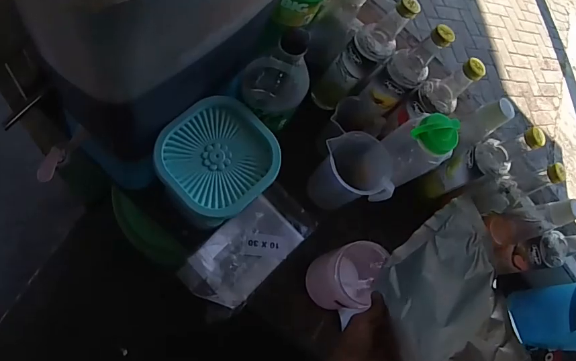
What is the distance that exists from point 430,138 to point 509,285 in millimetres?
449

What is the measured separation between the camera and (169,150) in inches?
18.78

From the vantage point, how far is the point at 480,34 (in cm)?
225.7

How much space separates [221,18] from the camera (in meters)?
0.344

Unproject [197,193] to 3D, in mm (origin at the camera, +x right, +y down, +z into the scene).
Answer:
(-105, 13, 477)

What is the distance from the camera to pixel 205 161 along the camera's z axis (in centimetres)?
49.0

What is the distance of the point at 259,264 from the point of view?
2.012 ft

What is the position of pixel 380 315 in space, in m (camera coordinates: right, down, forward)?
(0.104, 0.151, 0.442)

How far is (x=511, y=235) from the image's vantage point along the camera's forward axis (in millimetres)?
634

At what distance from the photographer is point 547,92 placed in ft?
7.707

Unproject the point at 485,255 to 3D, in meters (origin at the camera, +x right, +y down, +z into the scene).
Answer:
(0.197, 0.070, 0.375)

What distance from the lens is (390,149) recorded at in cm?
58.7

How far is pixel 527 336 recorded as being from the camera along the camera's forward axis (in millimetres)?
602
